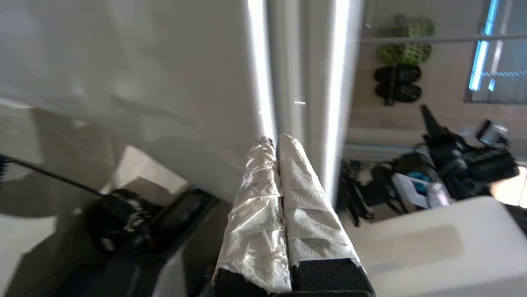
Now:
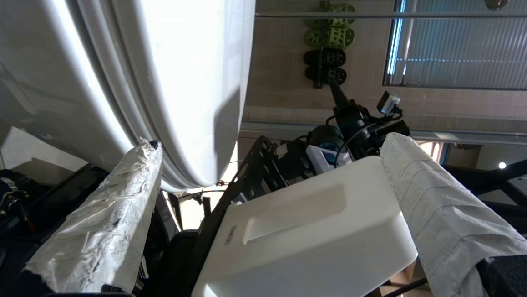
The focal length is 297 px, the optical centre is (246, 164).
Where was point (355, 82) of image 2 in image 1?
[431, 99]
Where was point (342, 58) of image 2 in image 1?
[416, 74]
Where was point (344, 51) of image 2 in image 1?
[420, 67]
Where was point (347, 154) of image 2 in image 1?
[438, 184]
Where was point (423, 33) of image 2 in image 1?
[514, 45]
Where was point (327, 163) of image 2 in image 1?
[416, 192]
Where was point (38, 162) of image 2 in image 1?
[141, 180]
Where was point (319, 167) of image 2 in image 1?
[406, 196]
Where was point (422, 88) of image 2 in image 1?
[513, 105]
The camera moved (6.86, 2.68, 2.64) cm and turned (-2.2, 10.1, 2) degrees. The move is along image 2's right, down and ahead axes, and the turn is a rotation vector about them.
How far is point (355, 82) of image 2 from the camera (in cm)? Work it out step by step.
Match in image 1: (431, 99)
Lens distortion: small
Corrected for the turn = (431, 99) rotated by (2.2, -10.1, -2) degrees = (364, 88)
Shift in x = 364 - 355 = 9 px, too small to triangulate
Estimated depth ≈ 174.9 cm
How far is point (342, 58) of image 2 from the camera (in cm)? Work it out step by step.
Match in image 1: (416, 74)
Lens distortion: small
Corrected for the turn = (416, 74) rotated by (2.2, -10.1, -2) degrees = (351, 64)
Shift in x = 351 - 342 = 9 px, too small to triangulate
Estimated depth ≈ 169.3 cm
